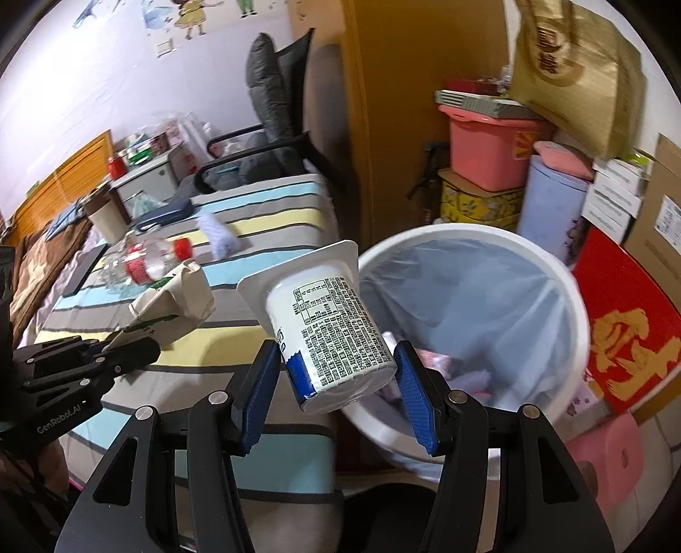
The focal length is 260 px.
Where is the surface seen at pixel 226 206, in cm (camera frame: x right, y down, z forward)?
(-19.4, -13.7, 43.7)

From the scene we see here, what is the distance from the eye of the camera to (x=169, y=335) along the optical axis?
155mm

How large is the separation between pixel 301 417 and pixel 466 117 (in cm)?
65.5

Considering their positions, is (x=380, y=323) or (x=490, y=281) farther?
(x=380, y=323)

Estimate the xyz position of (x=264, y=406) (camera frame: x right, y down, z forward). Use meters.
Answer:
(-0.026, 0.047, 0.088)

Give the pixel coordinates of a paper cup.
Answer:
(106, 216)

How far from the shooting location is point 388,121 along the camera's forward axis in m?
0.57

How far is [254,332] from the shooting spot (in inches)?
8.99

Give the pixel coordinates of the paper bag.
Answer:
(179, 298)

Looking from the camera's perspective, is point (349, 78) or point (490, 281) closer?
point (490, 281)

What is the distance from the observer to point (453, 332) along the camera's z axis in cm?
31.9

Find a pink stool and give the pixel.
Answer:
[604,446]

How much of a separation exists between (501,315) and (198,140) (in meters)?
1.26

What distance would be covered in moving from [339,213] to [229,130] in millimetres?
757

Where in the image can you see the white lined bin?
[467,232]

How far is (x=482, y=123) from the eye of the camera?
0.45 meters

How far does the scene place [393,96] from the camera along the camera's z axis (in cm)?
52.8

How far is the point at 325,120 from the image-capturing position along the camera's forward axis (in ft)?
2.63

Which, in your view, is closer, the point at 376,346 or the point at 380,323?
the point at 376,346

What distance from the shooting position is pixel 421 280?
0.31 metres

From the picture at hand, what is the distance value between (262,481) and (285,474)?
0.02 m
